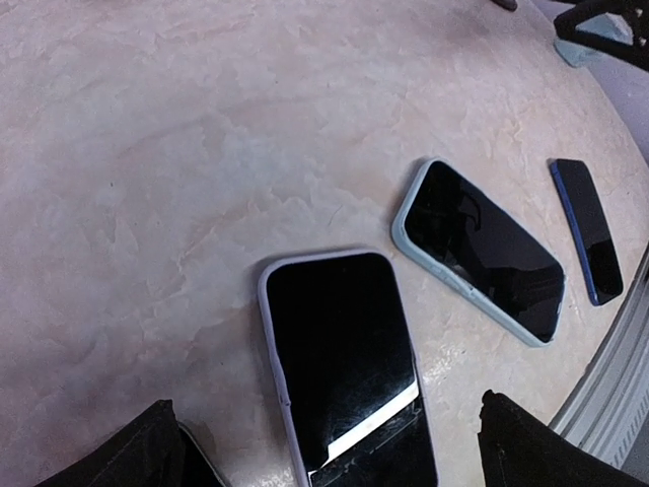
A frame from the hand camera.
1. camera to the point at 633,256 distance pls
I need it in centimeters. Number only.
32.0
2. closest to cam between the point at 231,150 and the point at 125,252?
point at 125,252
3. Which sits further from the lens, the point at 500,433 or the point at 561,216?
point at 561,216
4. Under 20 centimeters from the camera, the point at 248,454? (Y/N)
Y
5. Measure the point at 500,433 to the point at 231,150, straight line. I need it in centimeters. Number only.
18.8
